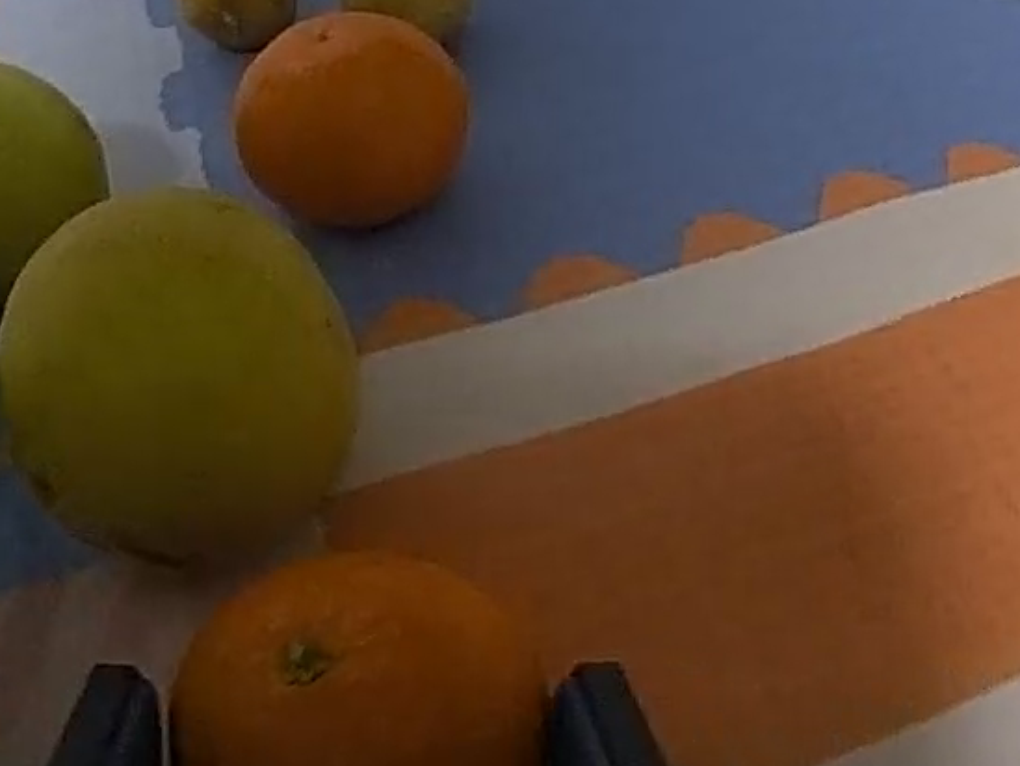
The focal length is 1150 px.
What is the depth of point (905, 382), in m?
0.157
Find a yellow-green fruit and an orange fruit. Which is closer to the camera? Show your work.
Yellow-green fruit: at (175, 359), depth ≈ 13.3 cm
Orange fruit: at (361, 696), depth ≈ 10.7 cm
Depths: 10.7 < 13.3
Answer: orange fruit
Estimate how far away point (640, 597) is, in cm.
14.3
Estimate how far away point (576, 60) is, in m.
0.227
